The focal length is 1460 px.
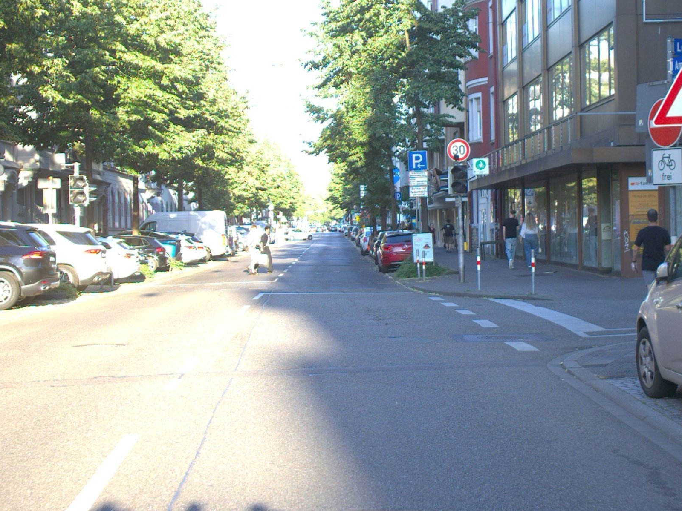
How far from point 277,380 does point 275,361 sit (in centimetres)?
208

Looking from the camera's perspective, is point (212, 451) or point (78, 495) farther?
point (212, 451)

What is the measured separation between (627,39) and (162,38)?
16760mm

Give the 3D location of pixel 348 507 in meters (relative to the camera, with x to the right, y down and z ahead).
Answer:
(0.04, 1.35, 7.88)

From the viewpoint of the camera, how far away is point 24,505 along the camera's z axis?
785 cm

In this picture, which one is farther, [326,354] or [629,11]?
[629,11]

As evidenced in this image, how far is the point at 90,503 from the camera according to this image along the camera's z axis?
792 centimetres

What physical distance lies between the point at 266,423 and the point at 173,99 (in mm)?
40603

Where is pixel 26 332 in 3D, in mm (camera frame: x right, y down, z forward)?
(-4583, 1118, 21236)

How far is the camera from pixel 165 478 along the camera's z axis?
8683 mm

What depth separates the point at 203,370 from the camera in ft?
49.8

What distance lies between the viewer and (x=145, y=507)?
7.81m

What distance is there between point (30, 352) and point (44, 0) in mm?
15071

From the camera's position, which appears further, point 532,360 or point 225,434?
point 532,360

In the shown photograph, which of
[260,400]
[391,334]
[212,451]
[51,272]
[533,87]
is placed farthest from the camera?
[533,87]

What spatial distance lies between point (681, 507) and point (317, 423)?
12.7 feet

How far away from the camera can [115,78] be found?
47.4m

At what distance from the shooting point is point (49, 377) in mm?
14865

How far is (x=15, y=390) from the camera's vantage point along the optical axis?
13.6m

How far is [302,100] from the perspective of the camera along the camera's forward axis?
70.2 meters

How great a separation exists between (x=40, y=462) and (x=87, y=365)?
6.57 meters

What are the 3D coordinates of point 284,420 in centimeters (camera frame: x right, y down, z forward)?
(-45, 128, 1141)

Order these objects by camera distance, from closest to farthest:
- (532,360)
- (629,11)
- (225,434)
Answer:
(225,434)
(532,360)
(629,11)
